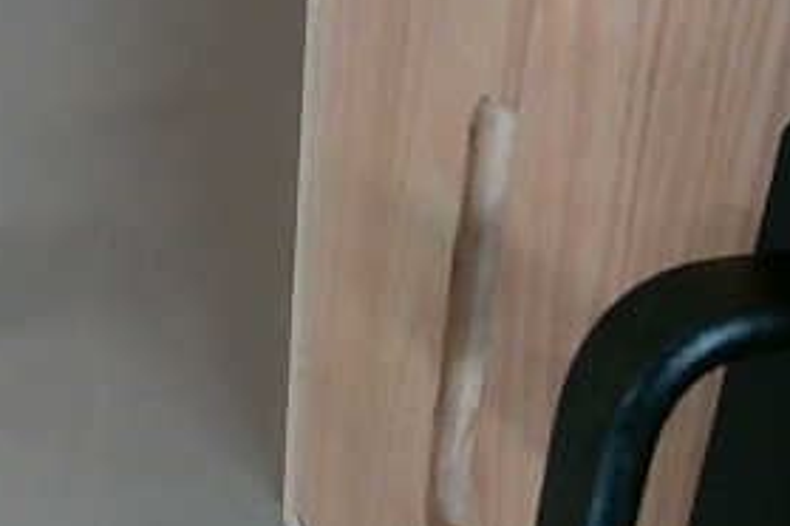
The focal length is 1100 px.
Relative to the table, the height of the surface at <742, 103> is nine inches.
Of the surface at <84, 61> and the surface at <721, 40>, the surface at <721, 40> is higher.
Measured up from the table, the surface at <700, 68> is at nine inches.
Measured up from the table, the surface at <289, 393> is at zero inches.
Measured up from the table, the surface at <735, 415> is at ten inches.
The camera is fourteen inches above the table.
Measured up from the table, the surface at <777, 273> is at ten inches.
